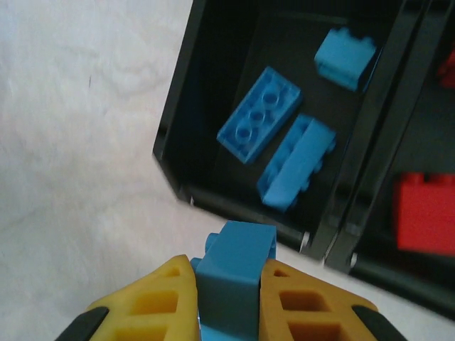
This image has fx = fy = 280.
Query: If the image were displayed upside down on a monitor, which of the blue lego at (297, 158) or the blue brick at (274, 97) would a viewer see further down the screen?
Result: the blue brick
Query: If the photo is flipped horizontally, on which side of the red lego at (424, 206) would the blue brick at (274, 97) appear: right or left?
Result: right
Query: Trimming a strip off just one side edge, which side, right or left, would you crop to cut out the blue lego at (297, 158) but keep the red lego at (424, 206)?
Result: left
